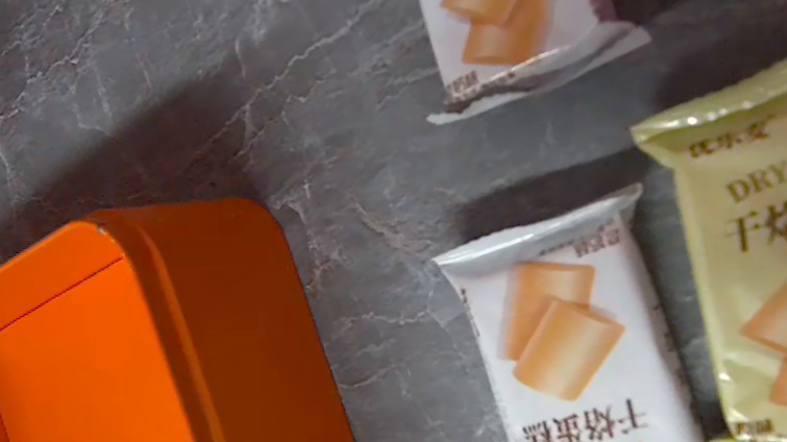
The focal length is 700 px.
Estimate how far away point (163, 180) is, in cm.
25.5
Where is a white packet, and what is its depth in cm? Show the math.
Location: (554, 284)
Edge pixels: (505, 428), (678, 369)
Size in pixels = sqrt((678 - 505)^2 + (428 - 369)^2) = 183 px
Real size: about 4.4 cm
Depth = focal length * real size / size in pixels = 700 * 4.4 / 183 = 16.8 cm
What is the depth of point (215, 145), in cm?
24.0
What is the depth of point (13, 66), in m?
0.290
